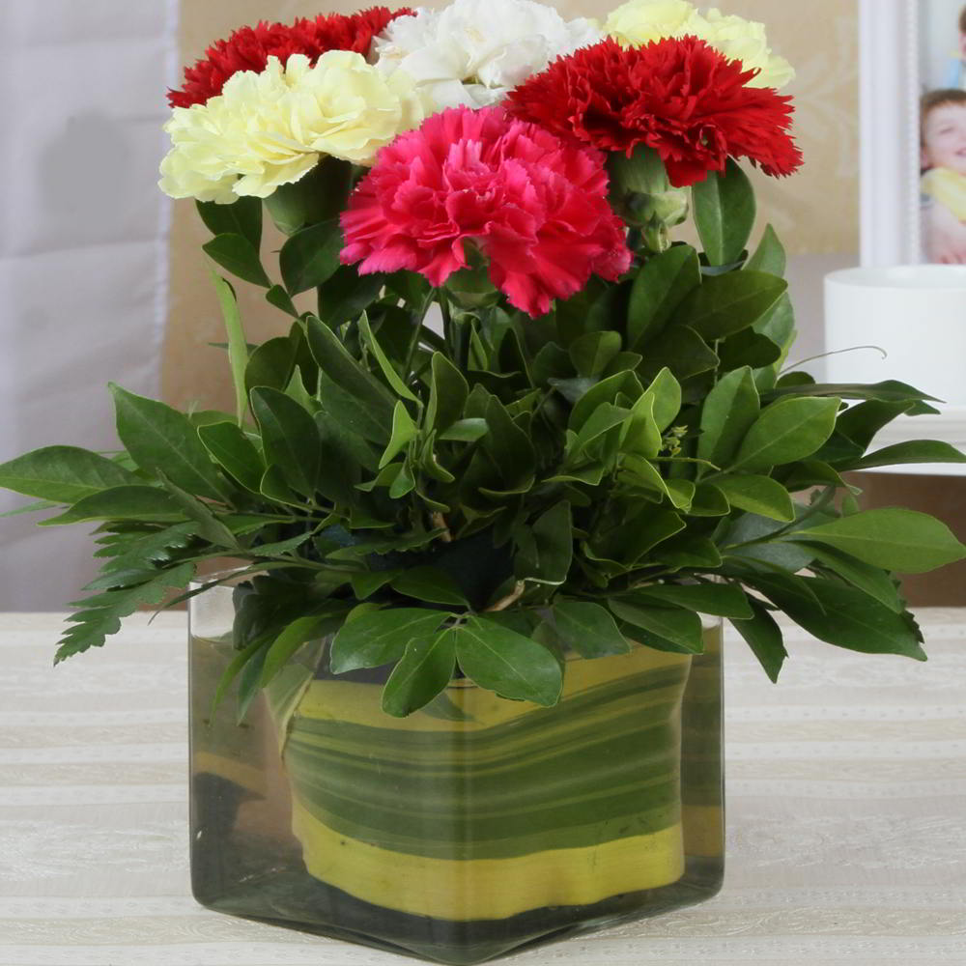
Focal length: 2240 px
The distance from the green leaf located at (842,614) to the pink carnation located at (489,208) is 17.0cm.
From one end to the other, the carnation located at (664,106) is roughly 6.5cm.
